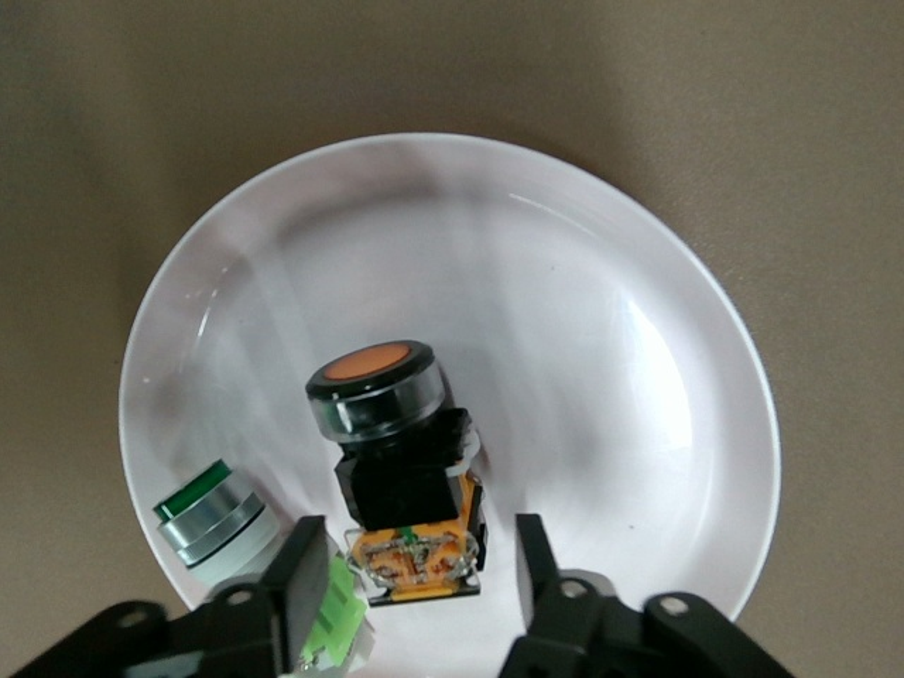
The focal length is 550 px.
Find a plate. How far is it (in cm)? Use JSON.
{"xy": [608, 339], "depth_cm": 15.1}
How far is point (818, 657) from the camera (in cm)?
16.7
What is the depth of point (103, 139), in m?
0.160
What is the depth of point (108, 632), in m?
0.101
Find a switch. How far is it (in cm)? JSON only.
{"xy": [382, 424], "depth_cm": 13.4}
